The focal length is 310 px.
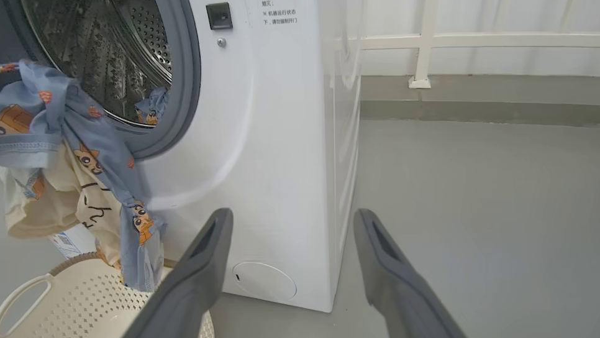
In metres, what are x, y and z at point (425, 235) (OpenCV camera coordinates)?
(0.233, 0.125, 0.586)

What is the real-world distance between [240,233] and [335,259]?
5.40 inches

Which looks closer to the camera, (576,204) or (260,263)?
(260,263)

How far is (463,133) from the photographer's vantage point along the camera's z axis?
831mm

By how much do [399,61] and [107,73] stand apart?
32.06 inches

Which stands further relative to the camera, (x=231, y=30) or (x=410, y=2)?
(x=410, y=2)

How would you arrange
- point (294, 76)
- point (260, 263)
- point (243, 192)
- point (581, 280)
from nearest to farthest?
1. point (294, 76)
2. point (243, 192)
3. point (260, 263)
4. point (581, 280)

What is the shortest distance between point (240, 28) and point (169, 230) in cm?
30.4

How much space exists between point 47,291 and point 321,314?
0.418 metres

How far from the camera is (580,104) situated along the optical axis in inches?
31.13

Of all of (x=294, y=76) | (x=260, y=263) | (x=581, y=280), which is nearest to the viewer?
(x=294, y=76)

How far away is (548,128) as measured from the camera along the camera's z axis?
2.659ft

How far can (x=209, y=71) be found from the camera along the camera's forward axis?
0.958 ft

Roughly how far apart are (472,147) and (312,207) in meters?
0.617

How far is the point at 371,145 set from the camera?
0.836 metres

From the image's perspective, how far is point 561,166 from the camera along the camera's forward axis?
0.696 m

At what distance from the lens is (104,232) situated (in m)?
0.357

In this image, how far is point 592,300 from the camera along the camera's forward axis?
0.457 metres

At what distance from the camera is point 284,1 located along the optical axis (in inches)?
8.82

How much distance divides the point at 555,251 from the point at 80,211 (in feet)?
2.335

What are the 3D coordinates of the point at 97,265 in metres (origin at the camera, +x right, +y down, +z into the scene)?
(-0.326, 0.156, 0.469)

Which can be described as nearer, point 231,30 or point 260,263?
point 231,30

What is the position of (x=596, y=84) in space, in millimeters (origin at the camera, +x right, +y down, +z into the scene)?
(820, -233, 854)
